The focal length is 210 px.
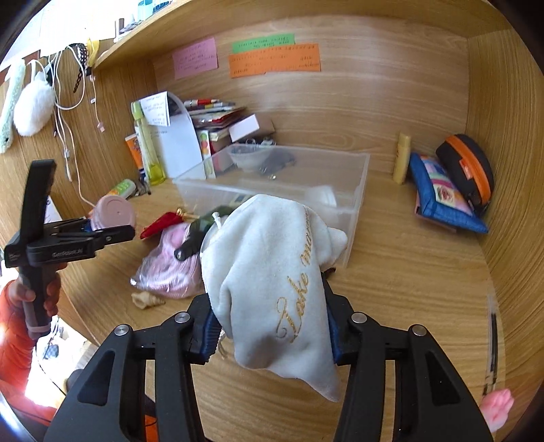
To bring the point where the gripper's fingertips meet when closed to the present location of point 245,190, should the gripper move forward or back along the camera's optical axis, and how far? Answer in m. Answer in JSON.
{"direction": "forward", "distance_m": 0.102}

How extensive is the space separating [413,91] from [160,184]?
600mm

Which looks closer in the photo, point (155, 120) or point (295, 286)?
point (295, 286)

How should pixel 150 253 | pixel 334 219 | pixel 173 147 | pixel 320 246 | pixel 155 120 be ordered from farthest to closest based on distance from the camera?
pixel 173 147, pixel 155 120, pixel 150 253, pixel 334 219, pixel 320 246

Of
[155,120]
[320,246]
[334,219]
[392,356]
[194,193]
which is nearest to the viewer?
[392,356]

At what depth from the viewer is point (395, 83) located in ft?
0.907

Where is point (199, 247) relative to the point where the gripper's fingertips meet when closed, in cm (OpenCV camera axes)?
(-7.1, -1.4, 7.4)

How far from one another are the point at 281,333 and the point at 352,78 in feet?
1.422

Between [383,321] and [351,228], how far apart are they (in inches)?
3.83

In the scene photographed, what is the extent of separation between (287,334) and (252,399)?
11.2 cm

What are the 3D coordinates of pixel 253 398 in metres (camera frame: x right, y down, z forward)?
(-0.012, 0.138, 0.124)

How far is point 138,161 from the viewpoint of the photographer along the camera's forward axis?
47.1 cm

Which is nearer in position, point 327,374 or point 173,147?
point 327,374

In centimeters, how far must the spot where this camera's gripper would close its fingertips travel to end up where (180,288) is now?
11.9

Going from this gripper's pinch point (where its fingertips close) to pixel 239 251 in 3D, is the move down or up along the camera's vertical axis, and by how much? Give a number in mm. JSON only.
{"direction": "up", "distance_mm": 26}

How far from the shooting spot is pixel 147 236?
10.89 inches

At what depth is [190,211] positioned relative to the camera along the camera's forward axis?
12.43 inches

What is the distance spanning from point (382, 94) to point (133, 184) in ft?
1.940

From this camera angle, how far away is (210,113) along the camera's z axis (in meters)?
0.387

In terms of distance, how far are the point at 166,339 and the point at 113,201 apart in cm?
22.3

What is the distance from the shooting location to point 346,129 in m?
0.382

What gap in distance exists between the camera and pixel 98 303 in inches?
7.83

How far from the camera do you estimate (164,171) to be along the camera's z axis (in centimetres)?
48.5

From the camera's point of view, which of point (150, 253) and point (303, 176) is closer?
point (150, 253)

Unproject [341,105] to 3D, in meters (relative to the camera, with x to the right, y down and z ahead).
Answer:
(0.147, -0.242, 0.356)

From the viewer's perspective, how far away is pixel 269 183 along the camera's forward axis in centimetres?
39.1

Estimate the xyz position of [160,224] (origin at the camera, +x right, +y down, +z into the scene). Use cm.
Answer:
(-15.5, -0.1, 27.2)
